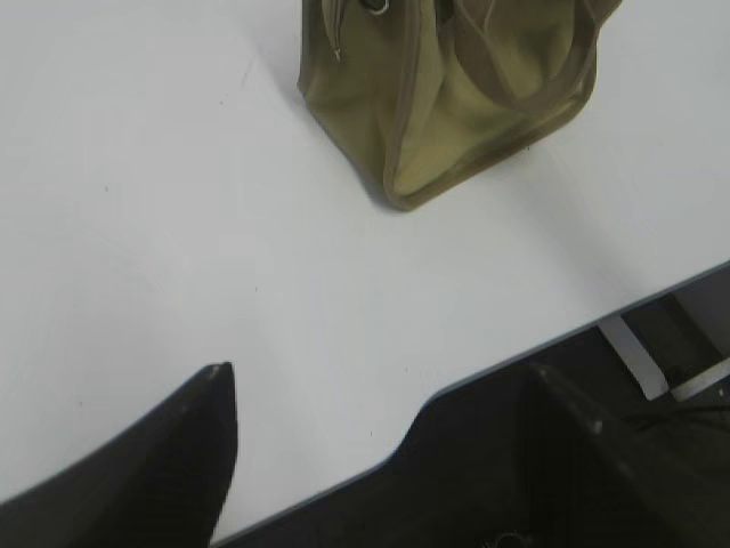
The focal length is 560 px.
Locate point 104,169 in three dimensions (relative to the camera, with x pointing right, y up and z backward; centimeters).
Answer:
(-19.5, 6.4, -42.2)

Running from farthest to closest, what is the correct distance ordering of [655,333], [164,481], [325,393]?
1. [655,333]
2. [325,393]
3. [164,481]

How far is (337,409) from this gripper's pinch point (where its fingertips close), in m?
0.225

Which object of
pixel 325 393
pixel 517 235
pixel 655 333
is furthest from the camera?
pixel 655 333

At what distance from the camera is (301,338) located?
36.0 centimetres

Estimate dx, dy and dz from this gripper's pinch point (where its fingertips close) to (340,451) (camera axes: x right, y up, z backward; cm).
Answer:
(-1.7, -7.8, -20.4)

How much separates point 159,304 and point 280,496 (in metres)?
0.144

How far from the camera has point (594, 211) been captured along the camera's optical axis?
17.16 inches

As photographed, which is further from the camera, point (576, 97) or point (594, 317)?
point (576, 97)

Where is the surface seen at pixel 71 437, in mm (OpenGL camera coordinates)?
(-165, -102, -317)

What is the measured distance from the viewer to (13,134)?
43.5 centimetres

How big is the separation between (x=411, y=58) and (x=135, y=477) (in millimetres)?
309

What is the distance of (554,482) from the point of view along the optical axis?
0.098 m

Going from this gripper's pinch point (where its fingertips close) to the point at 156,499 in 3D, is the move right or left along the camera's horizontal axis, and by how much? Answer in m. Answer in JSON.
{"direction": "left", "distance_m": 0.032}

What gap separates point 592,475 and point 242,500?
26.4 cm

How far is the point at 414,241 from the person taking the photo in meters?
0.408

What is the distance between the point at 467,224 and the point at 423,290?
0.226 ft

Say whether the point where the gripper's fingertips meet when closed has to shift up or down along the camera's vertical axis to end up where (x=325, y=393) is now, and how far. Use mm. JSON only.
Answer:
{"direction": "down", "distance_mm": 49}

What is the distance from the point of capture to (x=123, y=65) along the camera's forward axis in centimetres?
48.5

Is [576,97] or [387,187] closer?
[387,187]

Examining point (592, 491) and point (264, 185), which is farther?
point (264, 185)

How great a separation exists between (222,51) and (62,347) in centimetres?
29.2

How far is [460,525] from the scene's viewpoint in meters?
0.969

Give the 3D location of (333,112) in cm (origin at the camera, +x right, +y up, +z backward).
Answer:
(-2.5, 11.3, -44.3)

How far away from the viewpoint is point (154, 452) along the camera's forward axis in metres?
0.083

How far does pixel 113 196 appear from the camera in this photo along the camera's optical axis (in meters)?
0.409

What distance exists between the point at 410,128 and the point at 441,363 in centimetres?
15.5
